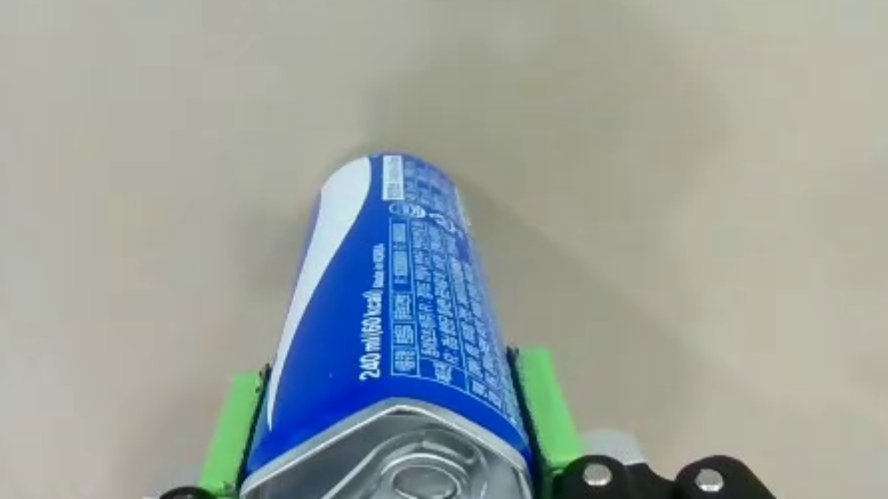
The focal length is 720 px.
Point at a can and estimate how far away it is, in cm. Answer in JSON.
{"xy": [390, 462], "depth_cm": 10.3}
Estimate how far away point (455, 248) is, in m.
0.17
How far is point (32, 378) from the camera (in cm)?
27.2
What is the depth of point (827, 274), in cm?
23.3
